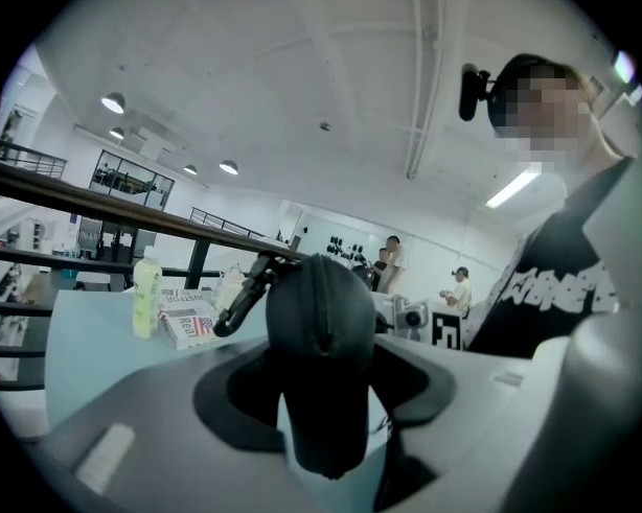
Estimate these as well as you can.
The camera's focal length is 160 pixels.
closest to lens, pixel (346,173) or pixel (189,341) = pixel (189,341)
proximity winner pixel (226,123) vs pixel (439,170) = pixel (439,170)
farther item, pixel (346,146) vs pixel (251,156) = pixel (251,156)
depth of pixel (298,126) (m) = 3.0
